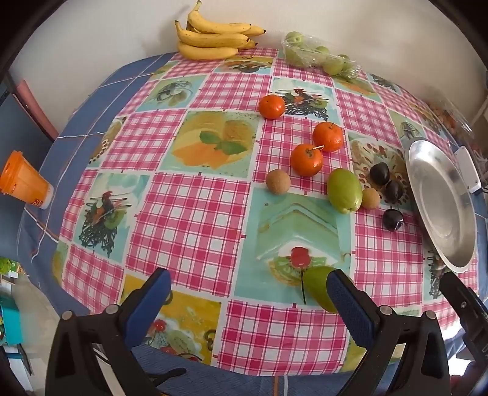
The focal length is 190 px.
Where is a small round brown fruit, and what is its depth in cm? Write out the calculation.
Position in the image: (278, 182)
Endpoints: (274, 169), (282, 194)
Size in the image = √((282 − 274)² + (194 − 169)²) = 26 px
Actual size ≈ 2.6 cm
Distance = focal length × actual size / size in the image = 190 × 2.6 / 26 = 19.0 cm
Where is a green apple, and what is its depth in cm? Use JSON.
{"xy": [344, 190], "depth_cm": 16.6}
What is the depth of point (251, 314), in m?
0.16
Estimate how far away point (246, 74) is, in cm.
29.2
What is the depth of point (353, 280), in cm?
16.4
